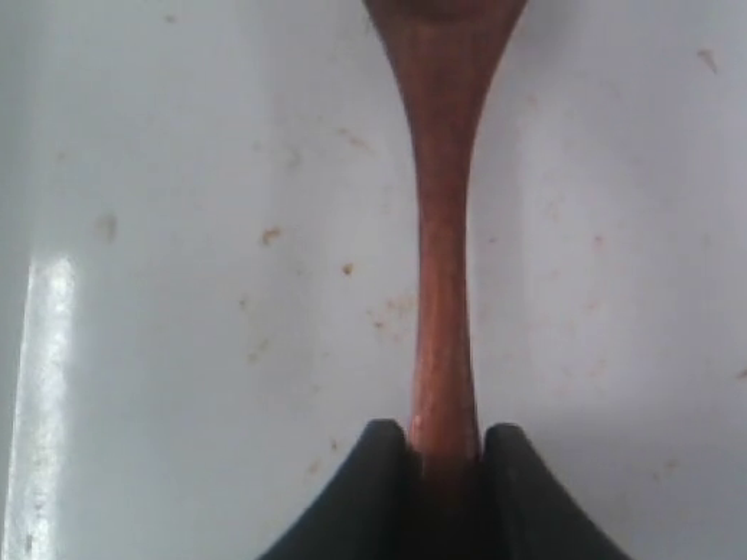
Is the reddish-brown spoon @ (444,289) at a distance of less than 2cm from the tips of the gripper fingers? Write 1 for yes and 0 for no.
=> 0
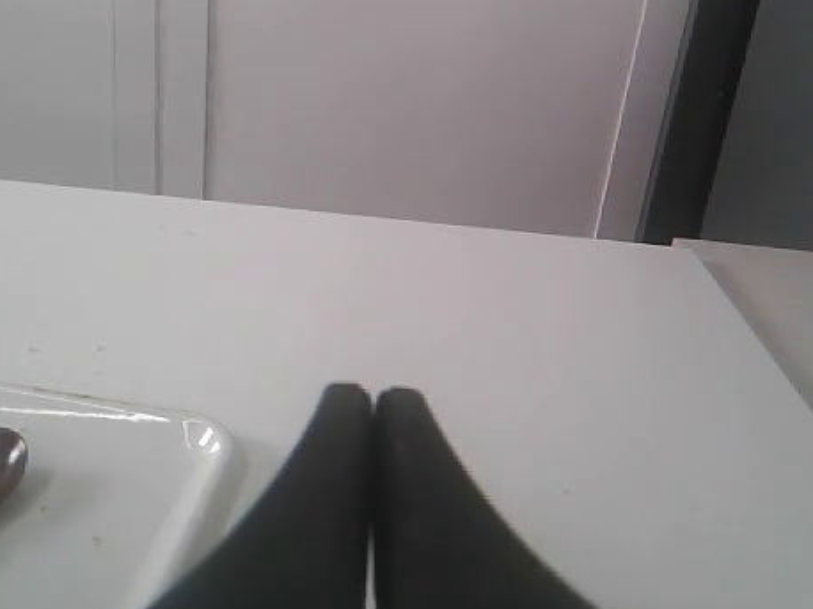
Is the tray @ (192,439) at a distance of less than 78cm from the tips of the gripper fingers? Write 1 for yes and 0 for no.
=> 1
